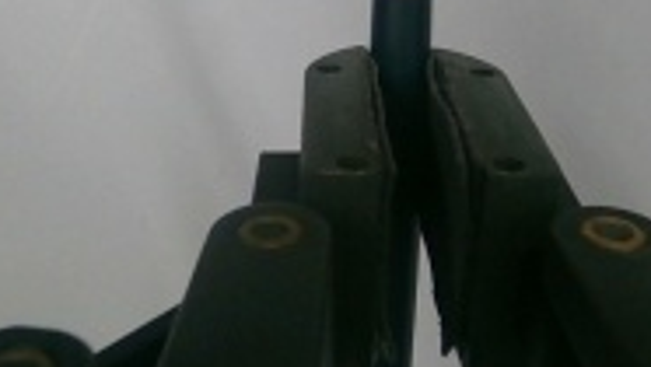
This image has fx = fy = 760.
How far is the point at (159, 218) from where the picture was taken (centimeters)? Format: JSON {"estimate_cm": 18.4}
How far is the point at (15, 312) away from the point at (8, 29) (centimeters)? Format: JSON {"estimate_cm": 6.9}
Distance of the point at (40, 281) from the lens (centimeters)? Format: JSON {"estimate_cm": 18.6}
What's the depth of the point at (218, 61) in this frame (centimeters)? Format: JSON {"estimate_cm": 18.5}
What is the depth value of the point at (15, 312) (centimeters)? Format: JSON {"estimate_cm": 18.6}
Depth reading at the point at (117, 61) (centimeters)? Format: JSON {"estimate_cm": 18.7}
